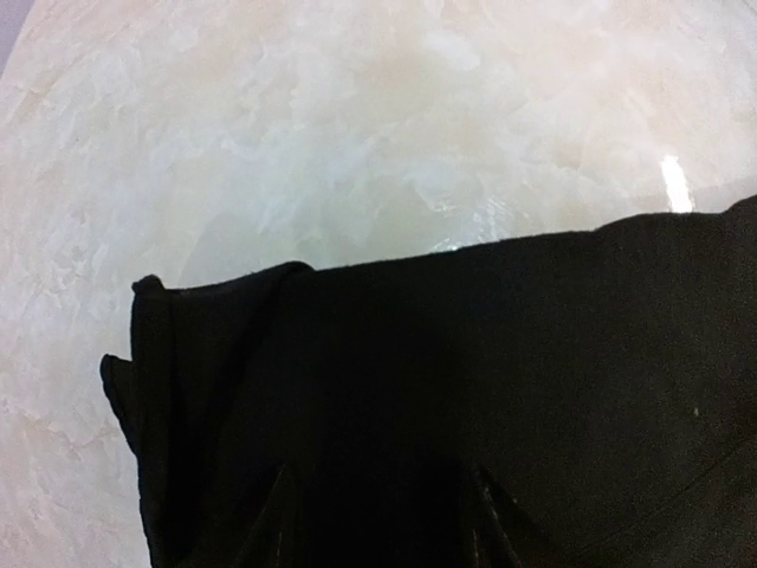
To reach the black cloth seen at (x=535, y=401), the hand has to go right.
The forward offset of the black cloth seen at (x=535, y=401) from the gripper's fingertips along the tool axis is 1.4 centimeters.
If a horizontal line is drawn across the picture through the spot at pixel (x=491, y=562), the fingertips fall above it.
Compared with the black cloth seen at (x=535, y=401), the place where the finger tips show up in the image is lower.
